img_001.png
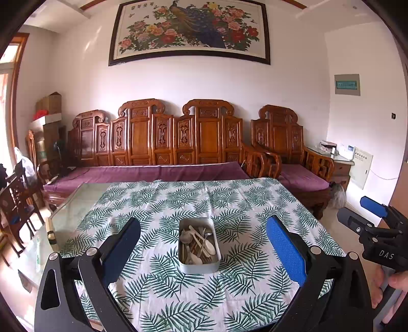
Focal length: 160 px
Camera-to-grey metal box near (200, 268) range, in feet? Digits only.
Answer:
1.2
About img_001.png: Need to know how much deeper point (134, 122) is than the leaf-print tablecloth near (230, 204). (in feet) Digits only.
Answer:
2.3
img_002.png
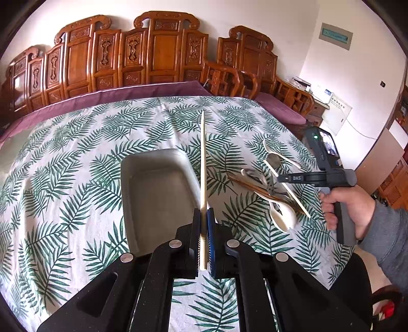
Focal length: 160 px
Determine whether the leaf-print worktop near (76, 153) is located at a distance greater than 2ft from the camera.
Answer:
no
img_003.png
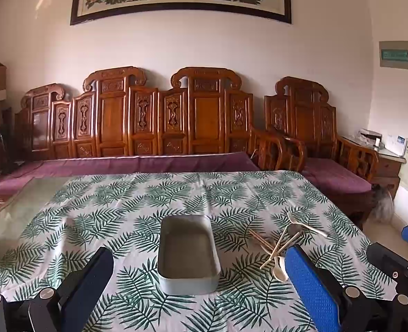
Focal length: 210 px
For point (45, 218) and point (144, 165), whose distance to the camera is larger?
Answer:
point (144, 165)
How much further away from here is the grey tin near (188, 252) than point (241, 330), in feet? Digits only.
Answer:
0.6
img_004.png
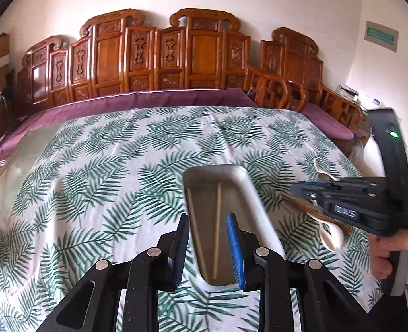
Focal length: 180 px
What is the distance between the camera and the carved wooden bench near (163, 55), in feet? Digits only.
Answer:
3.4
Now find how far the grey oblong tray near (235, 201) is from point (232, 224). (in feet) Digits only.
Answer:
0.7
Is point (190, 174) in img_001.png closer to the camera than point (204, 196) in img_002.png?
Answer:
no
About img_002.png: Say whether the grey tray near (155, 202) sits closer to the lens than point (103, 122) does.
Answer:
yes
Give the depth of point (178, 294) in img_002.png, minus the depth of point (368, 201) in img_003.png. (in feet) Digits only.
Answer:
-3.2
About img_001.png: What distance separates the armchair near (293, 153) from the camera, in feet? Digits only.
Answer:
5.3
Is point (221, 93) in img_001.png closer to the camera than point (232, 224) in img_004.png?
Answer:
no
